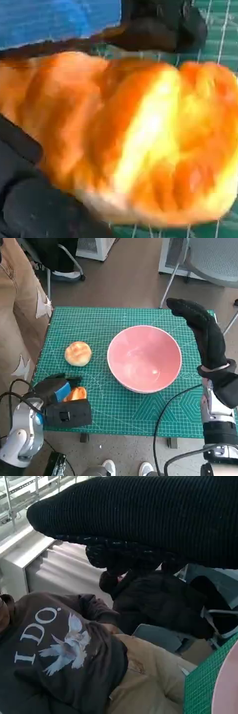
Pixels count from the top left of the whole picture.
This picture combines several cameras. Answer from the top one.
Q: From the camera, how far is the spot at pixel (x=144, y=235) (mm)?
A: 136mm
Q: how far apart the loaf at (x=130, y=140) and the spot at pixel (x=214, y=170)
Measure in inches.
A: 1.0in
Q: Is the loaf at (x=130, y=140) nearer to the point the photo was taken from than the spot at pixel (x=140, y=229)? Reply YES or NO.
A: YES
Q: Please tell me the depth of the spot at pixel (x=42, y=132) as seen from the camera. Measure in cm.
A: 12.0cm
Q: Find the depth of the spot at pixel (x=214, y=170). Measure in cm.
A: 10.8cm
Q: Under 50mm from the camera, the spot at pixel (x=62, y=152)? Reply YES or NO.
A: NO
